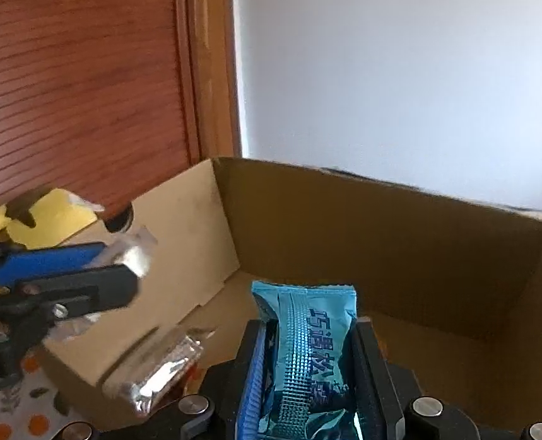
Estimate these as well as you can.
Who is nearer to the camera, the spot at pixel column 24, row 161 or the spot at pixel column 111, row 129?
the spot at pixel column 24, row 161

does the camera sit more than 400 cm from the spot at pixel column 433, row 162
nope

How much extra distance from the camera does the spot at pixel column 34, row 143 have compared with the spot at pixel column 446, row 199?
47.9 cm

Quick one: depth of the spot at pixel column 464, row 125?
164.0 cm

Could you estimate how far the spot at pixel column 429, row 21 is from the camera?
151.2 cm

